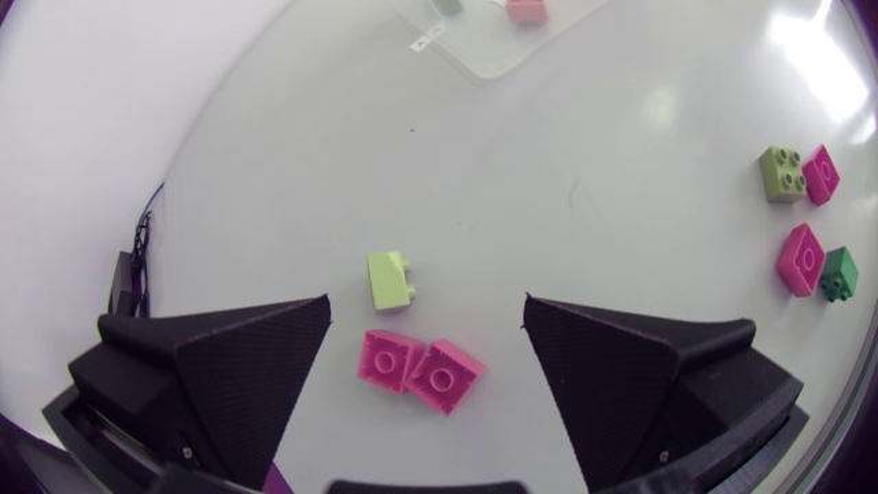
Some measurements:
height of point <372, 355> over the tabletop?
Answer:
2.0 cm.
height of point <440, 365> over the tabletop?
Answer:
2.0 cm.
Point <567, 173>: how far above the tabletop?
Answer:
0.0 cm.
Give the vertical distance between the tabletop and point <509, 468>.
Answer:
0.0 cm.
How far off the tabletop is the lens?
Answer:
17.7 cm.
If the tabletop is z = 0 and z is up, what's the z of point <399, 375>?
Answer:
2.0 cm.
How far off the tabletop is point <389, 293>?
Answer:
3.1 cm.
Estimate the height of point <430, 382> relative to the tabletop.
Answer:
2.1 cm.
